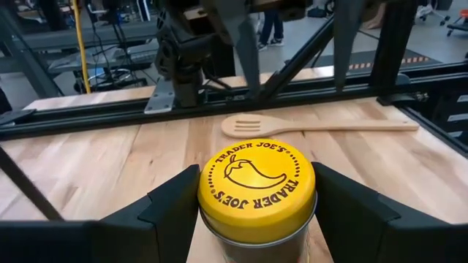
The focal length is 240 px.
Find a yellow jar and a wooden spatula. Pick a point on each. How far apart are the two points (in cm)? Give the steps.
Yellow jar: at (256, 191), depth ≈ 8.6 cm
Wooden spatula: at (314, 126), depth ≈ 37.5 cm
Difference in the image plane ≈ 12.2 cm
Depth difference = 37.5 − 8.6 = 28.9 cm
Total distance = √(difference in the image plane² + depth difference²) = √(12.2² + 28.9²) = 31.4 cm
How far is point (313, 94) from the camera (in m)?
0.44
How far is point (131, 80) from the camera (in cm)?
236.7
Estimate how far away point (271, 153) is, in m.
0.10
